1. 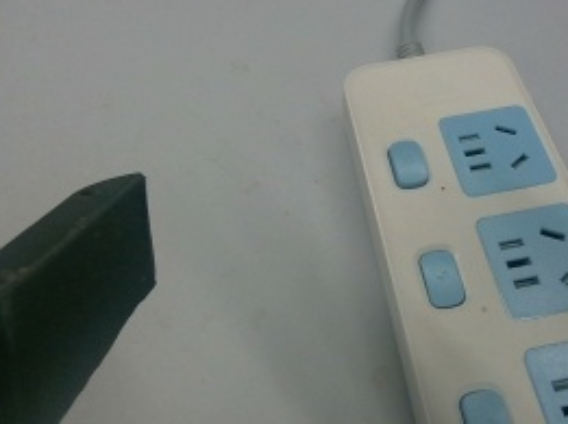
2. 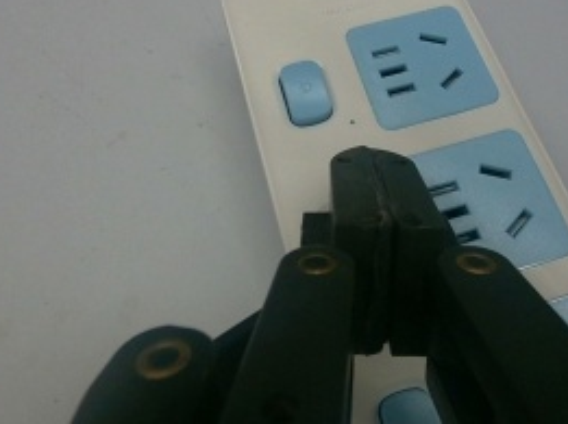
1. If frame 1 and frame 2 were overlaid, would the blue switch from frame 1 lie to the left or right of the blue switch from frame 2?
right
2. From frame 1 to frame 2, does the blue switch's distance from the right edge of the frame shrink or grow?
grow
